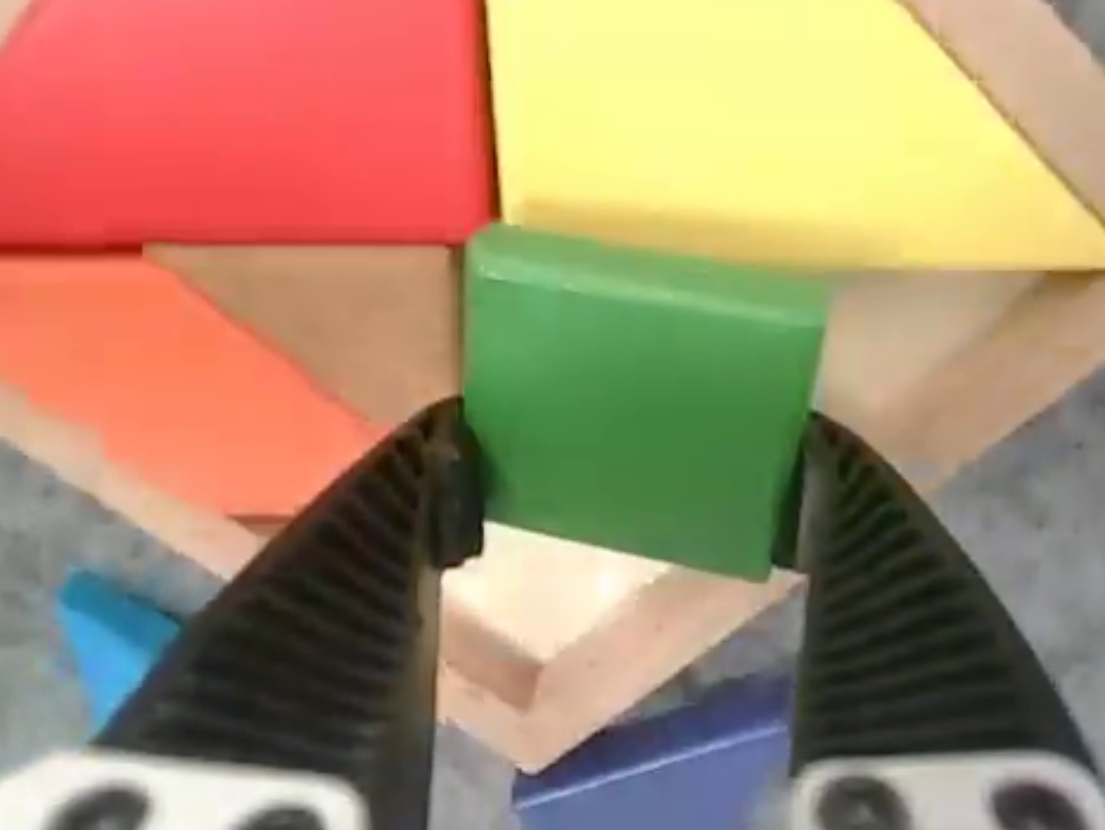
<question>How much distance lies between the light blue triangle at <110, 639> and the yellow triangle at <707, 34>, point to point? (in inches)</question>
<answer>Around 4.6 inches</answer>
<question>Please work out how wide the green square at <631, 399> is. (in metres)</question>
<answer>Around 0.036 metres</answer>
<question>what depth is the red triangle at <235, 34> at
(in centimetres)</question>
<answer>Around 11.1 centimetres</answer>
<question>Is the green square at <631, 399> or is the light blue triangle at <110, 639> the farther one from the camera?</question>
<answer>The light blue triangle</answer>
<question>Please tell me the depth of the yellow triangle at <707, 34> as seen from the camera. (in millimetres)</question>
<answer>Around 112 millimetres</answer>
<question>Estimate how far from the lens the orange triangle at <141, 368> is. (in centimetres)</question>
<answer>Around 13.0 centimetres</answer>
